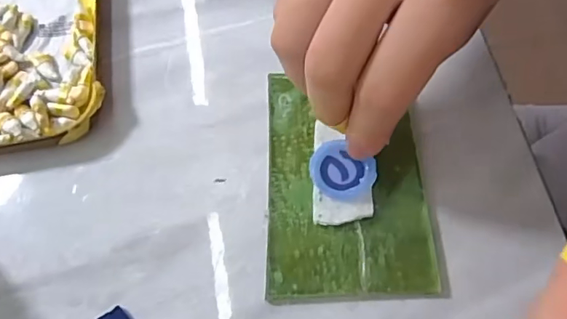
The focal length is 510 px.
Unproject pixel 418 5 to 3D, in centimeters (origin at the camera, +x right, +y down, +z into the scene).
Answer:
(4.0, -4.6, 15.2)

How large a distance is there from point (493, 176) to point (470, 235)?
0.031 meters

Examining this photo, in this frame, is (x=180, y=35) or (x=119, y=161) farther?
(x=180, y=35)

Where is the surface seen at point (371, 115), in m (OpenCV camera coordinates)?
(0.030, -0.015, 0.173)

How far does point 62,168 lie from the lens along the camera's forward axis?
233mm

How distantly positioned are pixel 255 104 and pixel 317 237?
7.2cm

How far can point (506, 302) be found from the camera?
0.202m

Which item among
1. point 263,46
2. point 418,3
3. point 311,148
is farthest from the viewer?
point 263,46

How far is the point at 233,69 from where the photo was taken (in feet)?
0.831

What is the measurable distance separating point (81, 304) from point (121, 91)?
10.3 cm

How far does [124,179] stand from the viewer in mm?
230

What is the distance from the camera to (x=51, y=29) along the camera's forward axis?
0.263m

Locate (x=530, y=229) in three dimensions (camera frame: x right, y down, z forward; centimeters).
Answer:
(10.4, 2.9, 21.6)

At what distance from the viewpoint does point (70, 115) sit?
0.235m

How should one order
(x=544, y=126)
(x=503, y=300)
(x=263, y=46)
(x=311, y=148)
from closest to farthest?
(x=503, y=300)
(x=311, y=148)
(x=263, y=46)
(x=544, y=126)

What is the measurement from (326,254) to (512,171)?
0.092 m

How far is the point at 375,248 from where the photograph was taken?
0.687ft

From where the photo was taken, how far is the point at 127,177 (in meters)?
0.231

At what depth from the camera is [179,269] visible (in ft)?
0.700

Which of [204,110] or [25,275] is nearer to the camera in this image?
[25,275]

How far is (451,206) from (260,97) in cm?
10.1

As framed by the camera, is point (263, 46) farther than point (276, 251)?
Yes

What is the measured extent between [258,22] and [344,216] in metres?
0.114
